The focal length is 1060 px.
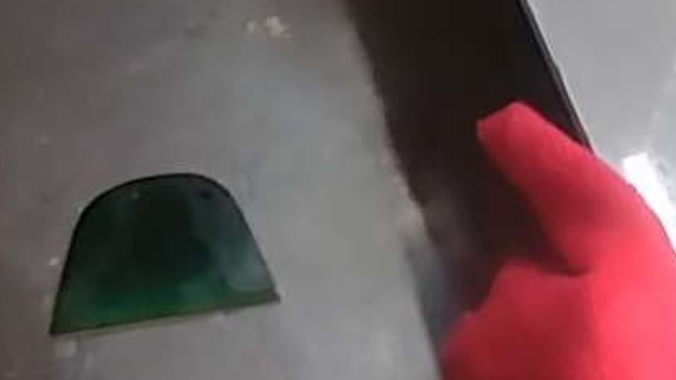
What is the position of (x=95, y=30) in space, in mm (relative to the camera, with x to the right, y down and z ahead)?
(-103, -68, 455)

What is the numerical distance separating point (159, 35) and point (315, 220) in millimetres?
109

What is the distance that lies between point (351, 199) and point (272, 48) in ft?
0.259

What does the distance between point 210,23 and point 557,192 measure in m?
0.209

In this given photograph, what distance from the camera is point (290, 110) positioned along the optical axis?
44.0cm

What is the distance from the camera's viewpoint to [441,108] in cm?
43.0

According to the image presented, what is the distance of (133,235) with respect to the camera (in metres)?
0.407

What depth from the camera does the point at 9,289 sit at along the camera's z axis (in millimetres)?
410

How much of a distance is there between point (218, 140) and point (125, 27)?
0.067 m

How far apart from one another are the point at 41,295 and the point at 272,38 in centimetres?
14.1

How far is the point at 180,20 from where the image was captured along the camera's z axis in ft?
1.501

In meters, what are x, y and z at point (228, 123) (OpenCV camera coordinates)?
(-0.045, -0.027, 0.439)

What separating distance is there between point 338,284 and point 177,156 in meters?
0.086

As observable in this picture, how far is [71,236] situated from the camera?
41.6cm

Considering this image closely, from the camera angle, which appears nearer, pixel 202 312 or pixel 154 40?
pixel 202 312

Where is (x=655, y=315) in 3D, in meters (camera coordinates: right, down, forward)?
(0.075, 0.030, 0.247)

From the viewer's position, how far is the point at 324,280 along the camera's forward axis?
16.08 inches

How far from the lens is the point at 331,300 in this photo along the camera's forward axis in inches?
15.94

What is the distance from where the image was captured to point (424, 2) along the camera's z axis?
453 mm

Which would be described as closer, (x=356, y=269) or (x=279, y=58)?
(x=356, y=269)
